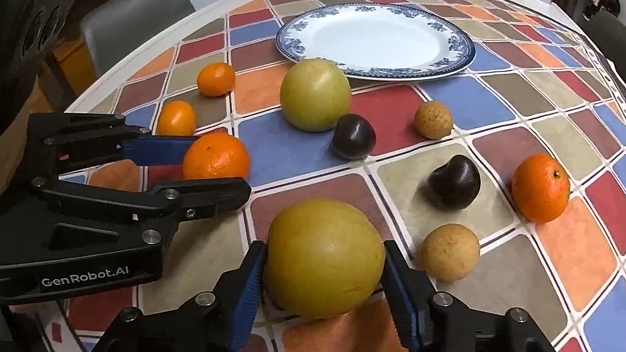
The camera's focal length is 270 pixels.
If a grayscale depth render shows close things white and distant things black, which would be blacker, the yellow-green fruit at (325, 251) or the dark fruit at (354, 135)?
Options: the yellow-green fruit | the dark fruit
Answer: the dark fruit
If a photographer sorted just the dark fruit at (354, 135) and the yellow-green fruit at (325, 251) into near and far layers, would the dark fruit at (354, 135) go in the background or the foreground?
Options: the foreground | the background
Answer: the background
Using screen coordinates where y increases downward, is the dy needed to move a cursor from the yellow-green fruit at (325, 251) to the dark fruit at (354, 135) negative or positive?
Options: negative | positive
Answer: negative
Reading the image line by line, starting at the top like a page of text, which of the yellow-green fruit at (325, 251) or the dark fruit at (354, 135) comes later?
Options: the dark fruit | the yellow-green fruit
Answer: the yellow-green fruit
